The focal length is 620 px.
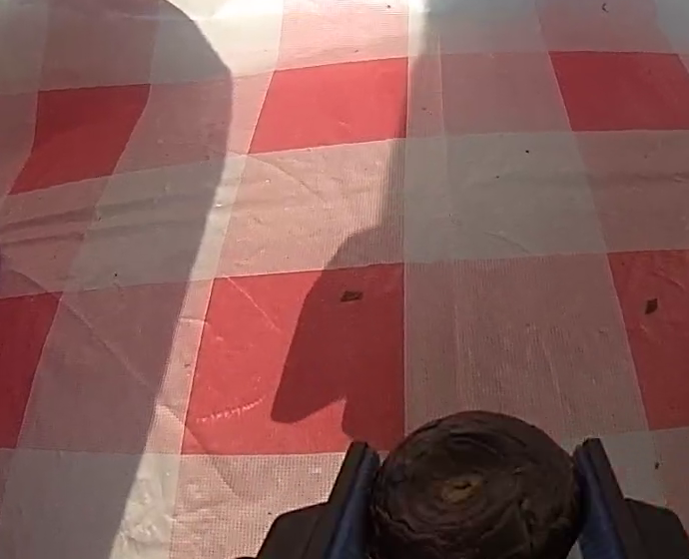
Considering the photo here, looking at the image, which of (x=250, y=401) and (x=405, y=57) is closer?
(x=250, y=401)

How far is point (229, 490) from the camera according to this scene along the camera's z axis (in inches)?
5.37

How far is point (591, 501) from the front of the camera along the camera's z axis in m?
0.09

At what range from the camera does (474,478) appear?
0.10 metres

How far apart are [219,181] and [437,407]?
11.3 centimetres

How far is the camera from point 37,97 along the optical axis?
0.824 feet

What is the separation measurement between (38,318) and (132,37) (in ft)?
0.45

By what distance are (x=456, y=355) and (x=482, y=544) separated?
6.2 centimetres

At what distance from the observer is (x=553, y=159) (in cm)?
18.7

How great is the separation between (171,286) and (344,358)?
62mm

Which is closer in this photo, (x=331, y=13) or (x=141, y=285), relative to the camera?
(x=141, y=285)

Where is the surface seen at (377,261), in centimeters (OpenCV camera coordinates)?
(0.9, -0.5, 17.2)

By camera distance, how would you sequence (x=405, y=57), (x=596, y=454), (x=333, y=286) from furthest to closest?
(x=405, y=57) > (x=333, y=286) > (x=596, y=454)

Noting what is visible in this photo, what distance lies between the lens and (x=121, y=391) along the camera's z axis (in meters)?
0.16

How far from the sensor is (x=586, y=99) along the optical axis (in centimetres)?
20.5

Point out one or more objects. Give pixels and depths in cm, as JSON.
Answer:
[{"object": "red-and-white checked plastic cloth", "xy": [482, 132], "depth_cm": 20.0}]

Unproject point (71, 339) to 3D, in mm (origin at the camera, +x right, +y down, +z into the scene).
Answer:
(-85, 17, 176)

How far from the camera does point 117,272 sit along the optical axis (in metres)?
0.19
